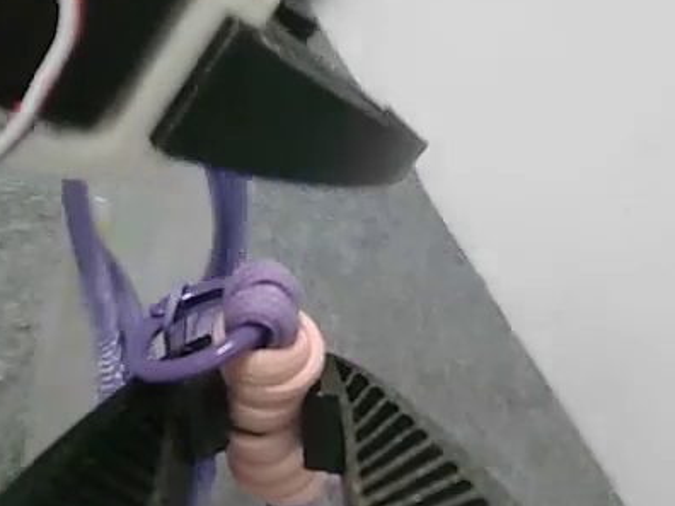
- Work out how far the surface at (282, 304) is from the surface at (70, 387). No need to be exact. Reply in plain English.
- Looks like 27 centimetres.
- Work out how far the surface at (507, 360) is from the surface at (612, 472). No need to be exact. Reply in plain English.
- Looks like 10 centimetres.
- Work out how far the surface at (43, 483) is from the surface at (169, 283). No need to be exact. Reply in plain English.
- Looks like 33 centimetres.
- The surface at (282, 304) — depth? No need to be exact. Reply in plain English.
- Around 11 centimetres.
